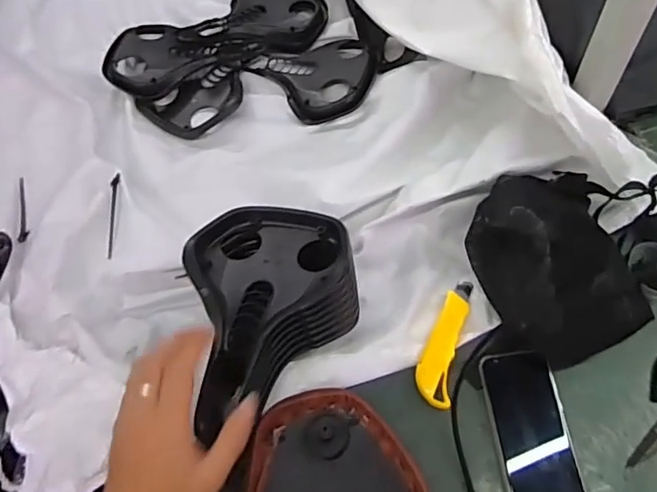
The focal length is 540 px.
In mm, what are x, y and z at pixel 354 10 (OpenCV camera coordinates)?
(43, -379, 824)

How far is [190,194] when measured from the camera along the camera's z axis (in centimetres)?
72.1

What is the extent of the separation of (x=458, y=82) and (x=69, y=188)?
1.855 ft

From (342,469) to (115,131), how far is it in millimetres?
544

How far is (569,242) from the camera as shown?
0.571 m

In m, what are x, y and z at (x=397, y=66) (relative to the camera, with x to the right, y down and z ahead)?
(0.103, -0.270, 0.768)

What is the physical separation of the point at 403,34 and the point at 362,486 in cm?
56.4

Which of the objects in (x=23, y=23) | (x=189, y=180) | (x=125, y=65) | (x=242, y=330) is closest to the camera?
(x=242, y=330)

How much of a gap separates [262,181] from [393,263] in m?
0.212

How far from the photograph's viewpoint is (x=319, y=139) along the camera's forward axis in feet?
2.463

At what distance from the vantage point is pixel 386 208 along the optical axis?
66.0 centimetres

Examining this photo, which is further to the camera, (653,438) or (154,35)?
(154,35)

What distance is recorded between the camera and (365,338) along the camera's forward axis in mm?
620

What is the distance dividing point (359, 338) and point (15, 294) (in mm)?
409

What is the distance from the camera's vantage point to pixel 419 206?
0.650 m

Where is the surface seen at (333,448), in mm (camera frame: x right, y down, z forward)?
(6, 197, 552)

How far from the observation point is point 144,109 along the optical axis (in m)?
0.802

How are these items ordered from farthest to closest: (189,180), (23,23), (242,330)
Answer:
1. (23,23)
2. (189,180)
3. (242,330)

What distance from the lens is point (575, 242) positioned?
1.857 feet

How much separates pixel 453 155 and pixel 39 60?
685mm

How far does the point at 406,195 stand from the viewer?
66.2cm

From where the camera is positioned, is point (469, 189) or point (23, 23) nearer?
point (469, 189)

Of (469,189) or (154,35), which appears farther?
(154,35)
